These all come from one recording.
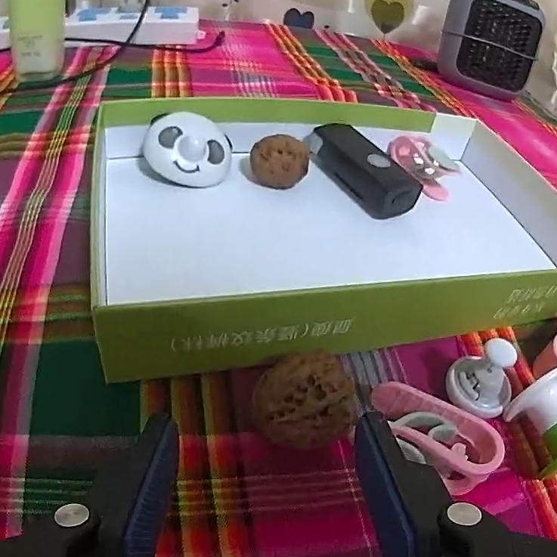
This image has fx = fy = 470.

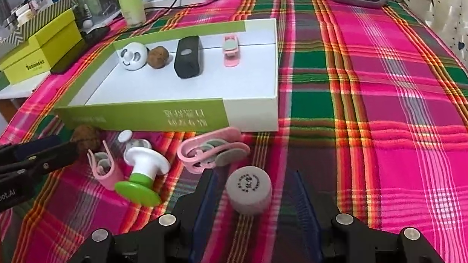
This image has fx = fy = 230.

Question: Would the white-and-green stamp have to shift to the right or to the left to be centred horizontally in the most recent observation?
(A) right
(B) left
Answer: A

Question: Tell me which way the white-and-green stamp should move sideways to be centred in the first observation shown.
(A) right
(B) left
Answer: B

